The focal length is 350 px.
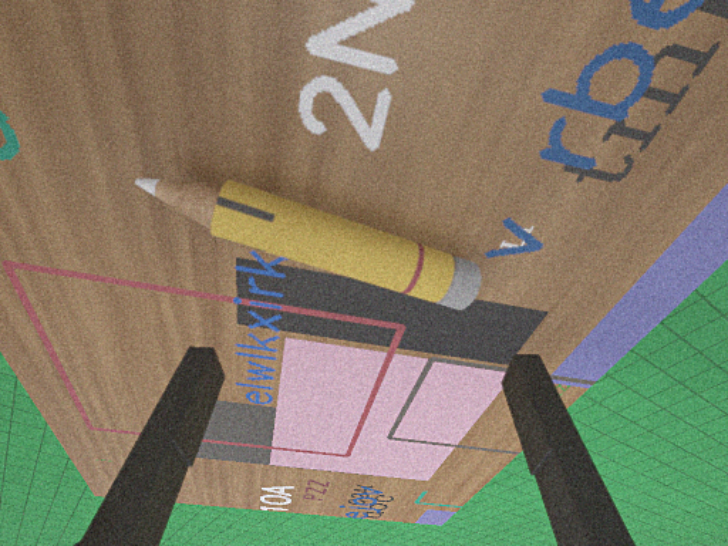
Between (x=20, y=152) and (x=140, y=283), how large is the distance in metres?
0.048

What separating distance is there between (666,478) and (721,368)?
0.117 metres

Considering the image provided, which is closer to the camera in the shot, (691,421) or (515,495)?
(691,421)

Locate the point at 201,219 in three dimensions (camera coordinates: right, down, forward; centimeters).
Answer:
(-4.2, -1.4, 9.2)

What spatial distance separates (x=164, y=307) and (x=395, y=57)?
11.4 cm

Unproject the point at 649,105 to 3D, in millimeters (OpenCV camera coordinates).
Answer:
(70, -41, 87)

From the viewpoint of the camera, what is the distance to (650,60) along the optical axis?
0.266ft

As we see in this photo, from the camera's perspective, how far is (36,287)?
0.412 feet

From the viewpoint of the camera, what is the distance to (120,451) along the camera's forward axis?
203 mm

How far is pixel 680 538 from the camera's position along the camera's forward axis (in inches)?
11.59

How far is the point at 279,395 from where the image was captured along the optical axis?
0.547 ft

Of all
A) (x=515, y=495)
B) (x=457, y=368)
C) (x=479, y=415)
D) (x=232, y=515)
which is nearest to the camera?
(x=457, y=368)

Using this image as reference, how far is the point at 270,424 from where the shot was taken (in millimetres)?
183

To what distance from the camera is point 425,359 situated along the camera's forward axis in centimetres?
14.9

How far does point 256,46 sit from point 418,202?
56mm

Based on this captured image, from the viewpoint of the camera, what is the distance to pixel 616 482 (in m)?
0.226

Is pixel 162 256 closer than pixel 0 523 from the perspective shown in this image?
Yes

